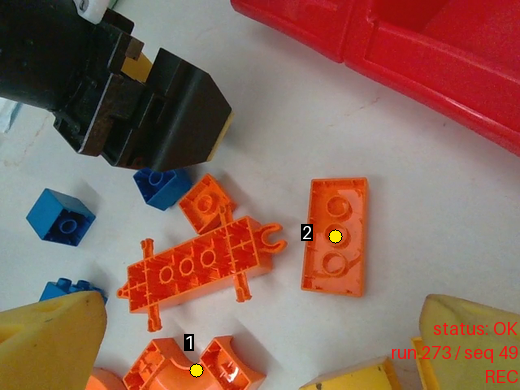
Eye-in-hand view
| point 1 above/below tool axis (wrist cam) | Down 10.2 centimetres. |
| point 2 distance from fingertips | 9.4 centimetres. |
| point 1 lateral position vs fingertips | Left 3.8 centimetres. |
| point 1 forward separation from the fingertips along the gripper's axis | 5.0 centimetres. |
